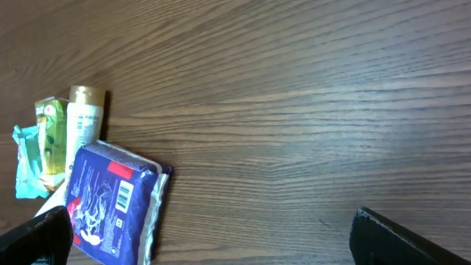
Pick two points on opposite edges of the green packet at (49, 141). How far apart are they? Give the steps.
Physical span ~ 13.0 cm
Edge pixels: (47, 187), (51, 97)
Span in the image = sqrt((51 - 47)**2 + (187 - 97)**2) = 90 px
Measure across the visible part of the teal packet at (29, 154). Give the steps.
Physical span ~ 11.3 cm
Edge pixels: (28, 127), (32, 198)
Span in the image = sqrt((32 - 28)**2 + (198 - 127)**2) = 71 px
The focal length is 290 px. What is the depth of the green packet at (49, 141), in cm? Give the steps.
Distance from the camera = focal length * physical span / span in the image = 290 * 13.0 / 90 = 41.9 cm
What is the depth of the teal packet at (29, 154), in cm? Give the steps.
Distance from the camera = focal length * physical span / span in the image = 290 * 11.3 / 71 = 46.2 cm
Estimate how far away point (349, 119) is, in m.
0.271
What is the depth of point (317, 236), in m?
0.276
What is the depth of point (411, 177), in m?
0.245
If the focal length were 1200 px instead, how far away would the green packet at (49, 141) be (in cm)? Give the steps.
Distance from the camera = focal length * physical span / span in the image = 1200 * 13.0 / 90 = 173.3 cm
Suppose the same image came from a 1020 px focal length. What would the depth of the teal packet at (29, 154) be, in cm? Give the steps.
Distance from the camera = focal length * physical span / span in the image = 1020 * 11.3 / 71 = 162.3 cm
